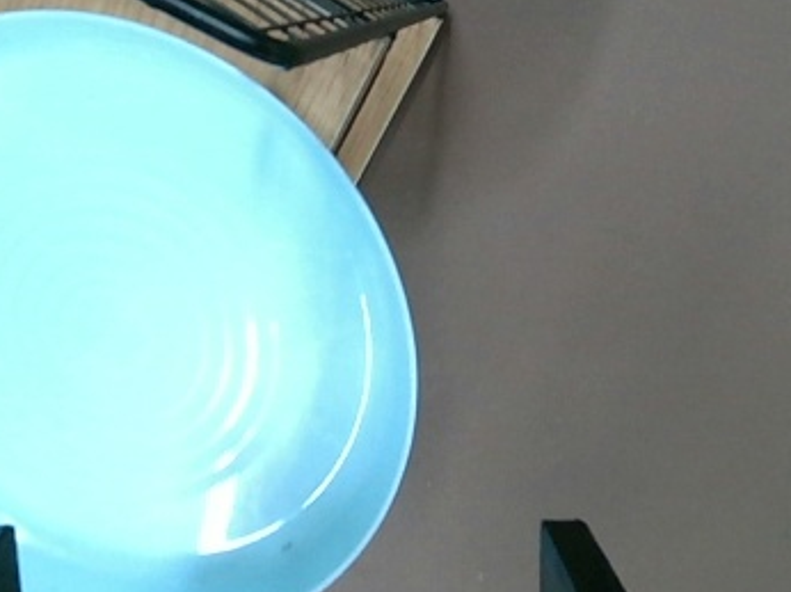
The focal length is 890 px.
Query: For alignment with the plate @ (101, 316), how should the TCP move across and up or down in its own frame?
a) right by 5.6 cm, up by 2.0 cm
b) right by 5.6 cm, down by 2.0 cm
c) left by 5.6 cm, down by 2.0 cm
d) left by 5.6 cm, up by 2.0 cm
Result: d
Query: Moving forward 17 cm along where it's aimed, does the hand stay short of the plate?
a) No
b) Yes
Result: a
